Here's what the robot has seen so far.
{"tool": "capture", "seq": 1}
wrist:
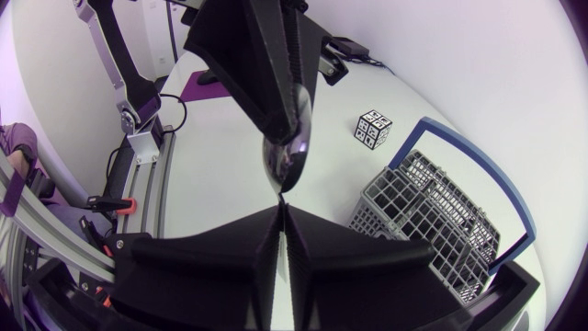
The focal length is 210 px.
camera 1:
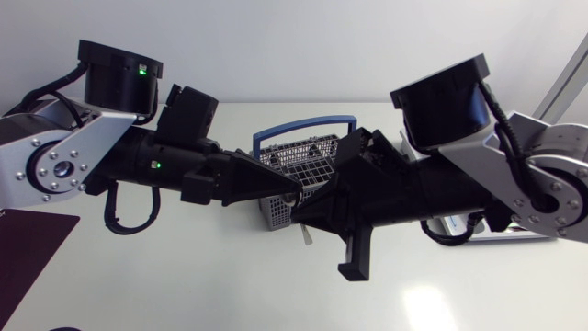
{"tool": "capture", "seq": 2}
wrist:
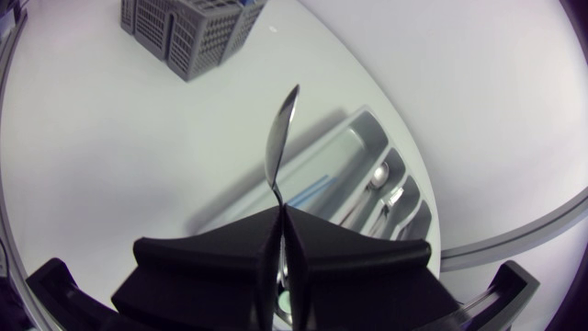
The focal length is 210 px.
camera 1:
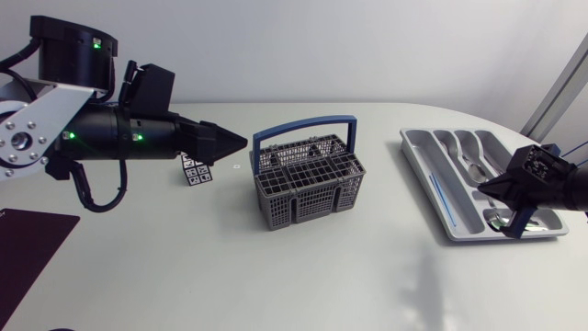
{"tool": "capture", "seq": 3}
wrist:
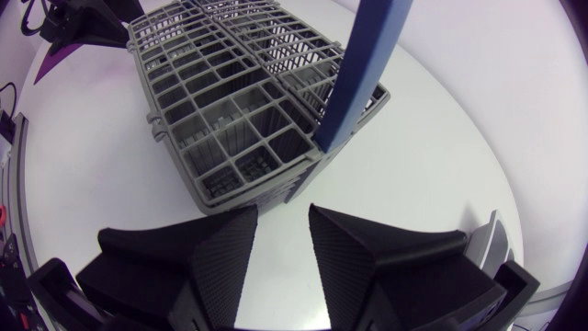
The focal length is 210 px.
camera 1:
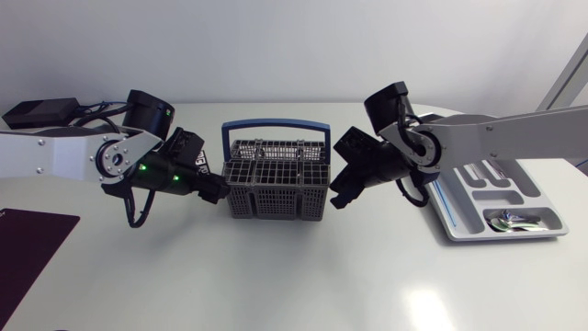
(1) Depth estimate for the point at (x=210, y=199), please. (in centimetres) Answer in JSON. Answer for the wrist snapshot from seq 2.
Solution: {"result_cm": 22.5}
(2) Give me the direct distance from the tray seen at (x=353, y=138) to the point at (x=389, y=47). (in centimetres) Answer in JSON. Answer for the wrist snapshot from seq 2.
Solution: {"result_cm": 35.9}
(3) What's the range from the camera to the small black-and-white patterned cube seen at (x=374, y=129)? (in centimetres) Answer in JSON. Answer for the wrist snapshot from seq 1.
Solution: {"result_cm": 42.8}
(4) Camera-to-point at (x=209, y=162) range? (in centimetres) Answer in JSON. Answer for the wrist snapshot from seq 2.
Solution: {"result_cm": 24.1}
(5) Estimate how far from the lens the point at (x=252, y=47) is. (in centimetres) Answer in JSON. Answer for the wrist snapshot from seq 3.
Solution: {"result_cm": 14.2}
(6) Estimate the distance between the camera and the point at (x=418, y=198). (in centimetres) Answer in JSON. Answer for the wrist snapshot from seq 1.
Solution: {"result_cm": 22.1}
